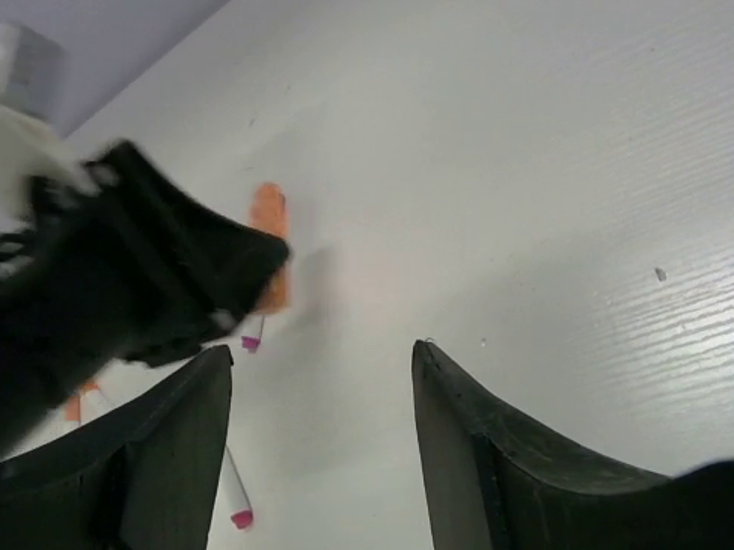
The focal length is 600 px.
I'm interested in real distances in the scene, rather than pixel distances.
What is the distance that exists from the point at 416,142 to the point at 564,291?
148 mm

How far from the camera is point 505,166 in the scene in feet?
1.126

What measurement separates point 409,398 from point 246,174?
254 millimetres

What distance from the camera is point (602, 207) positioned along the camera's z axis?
301mm

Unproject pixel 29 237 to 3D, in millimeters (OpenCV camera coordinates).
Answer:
(-133, -15, 227)

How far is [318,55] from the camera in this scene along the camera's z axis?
19.41 inches

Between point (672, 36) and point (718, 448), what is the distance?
0.209 meters

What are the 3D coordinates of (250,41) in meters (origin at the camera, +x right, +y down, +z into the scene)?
(-0.112, -0.224, 0.568)

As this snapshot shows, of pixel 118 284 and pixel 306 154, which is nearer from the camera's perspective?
pixel 118 284

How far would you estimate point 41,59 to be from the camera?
0.239 meters

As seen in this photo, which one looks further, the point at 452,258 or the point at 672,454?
the point at 452,258

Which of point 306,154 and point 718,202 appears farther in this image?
point 306,154

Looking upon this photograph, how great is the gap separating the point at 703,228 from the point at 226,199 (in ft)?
1.145

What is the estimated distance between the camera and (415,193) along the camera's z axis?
37.5 centimetres

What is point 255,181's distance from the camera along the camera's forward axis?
47.9 cm

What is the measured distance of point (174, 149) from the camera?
1.897 feet

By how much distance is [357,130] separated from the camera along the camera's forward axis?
0.428m

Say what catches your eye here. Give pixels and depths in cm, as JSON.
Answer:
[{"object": "capsule", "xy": [272, 216], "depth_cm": 43.7}]
